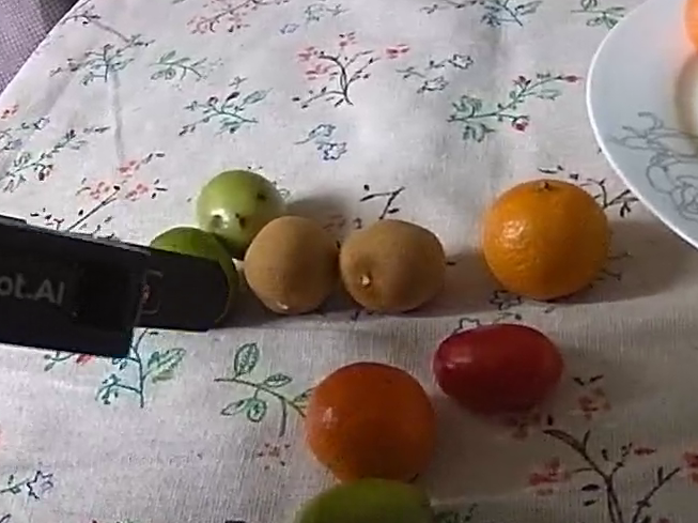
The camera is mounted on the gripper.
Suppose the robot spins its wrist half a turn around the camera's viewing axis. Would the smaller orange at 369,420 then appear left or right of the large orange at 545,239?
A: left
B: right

B: right

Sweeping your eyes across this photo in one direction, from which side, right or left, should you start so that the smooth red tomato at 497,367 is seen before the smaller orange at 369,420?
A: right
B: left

A: right

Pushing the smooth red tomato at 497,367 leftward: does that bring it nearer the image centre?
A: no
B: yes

B: yes

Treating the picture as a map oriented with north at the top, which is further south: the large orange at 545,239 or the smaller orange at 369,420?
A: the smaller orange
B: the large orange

A: the smaller orange

